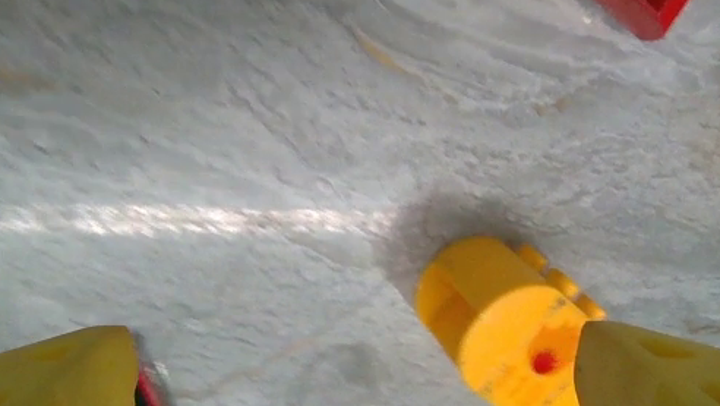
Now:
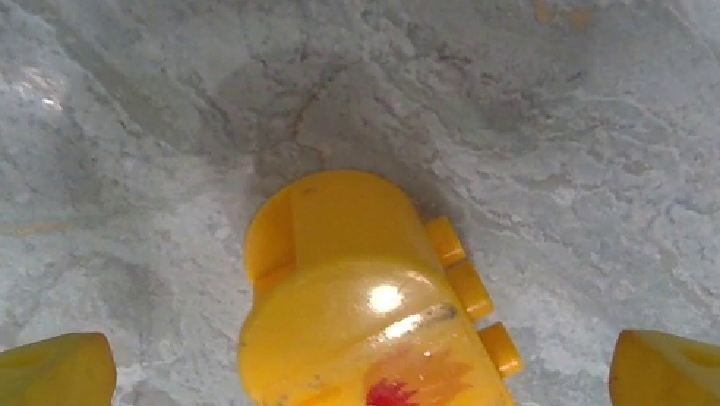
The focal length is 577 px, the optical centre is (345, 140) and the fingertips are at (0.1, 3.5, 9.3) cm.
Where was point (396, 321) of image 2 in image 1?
[535, 317]
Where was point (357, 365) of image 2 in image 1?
[522, 349]
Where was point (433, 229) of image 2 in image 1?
[523, 253]
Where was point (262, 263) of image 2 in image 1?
[430, 313]
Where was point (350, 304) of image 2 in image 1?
[509, 318]
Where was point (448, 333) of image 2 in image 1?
[563, 313]
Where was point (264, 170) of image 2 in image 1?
[414, 259]
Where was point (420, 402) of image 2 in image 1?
[560, 356]
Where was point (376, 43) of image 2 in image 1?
[456, 164]
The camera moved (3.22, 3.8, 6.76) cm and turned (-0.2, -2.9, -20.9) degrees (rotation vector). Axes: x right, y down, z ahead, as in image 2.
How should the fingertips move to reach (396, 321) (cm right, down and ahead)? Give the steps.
Same point in image 1: (535, 317)
Lens distortion: small
Without the rotation = (535, 317) rotated by (0.2, 2.9, 20.9) degrees = (490, 380)
Disparity in x = 490 - 396 = 94 px
Pixels from centre = 490 - 345 = 145 px
Depth = (focal length * move right - pixels from centre * move ahead) / disparity = (577 * 3.22 - 145 * 6.76) / 94 = (1857.94 - 980.2) / 94 = 877.74 / 94 = 9.3 cm
Right of the camera = (x - centre x) * depth / focal length = (396 - 345) * 9.3 / 577 = 0.8 cm
Down from the camera = (y - centre y) * depth / focal length = (321 - 140) * 9.3 / 577 = 2.9 cm
Offset = (right, down, depth) - fingertips = (0.8, 2.9, 9.3) - (0.1, 3.5, 9.3) = (0.7, -0.6, 0.0) cm
If I closed now, would that point be between the fingertips? yes
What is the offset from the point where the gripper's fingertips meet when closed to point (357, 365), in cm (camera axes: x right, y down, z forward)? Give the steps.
Same point in image 1: (522, 349)
Lens distortion: small
Without the rotation = (522, 349) rotated by (0.2, 2.9, 20.9) degrees = (466, 405)
Disparity in x = 466 - 357 = 109 px
Pixels from centre = 466 - 345 = 121 px
Depth = (focal length * move right - pixels from centre * move ahead) / disparity = (577 * 3.22 - 121 * 6.76) / 109 = (1857.94 - 817.96) / 109 = 1039.98 / 109 = 9.5 cm
Right of the camera = (x - centre x) * depth / focal length = (357 - 345) * 9.5 / 577 = 0.2 cm
Down from the camera = (y - centre y) * depth / focal length = (365 - 140) * 9.5 / 577 = 3.7 cm
Offset = (right, down, depth) - fingertips = (0.2, 3.7, 9.5) - (0.1, 3.5, 9.3) = (0.1, 0.2, 0.2) cm
If I closed now, would that point be between the fingertips? yes
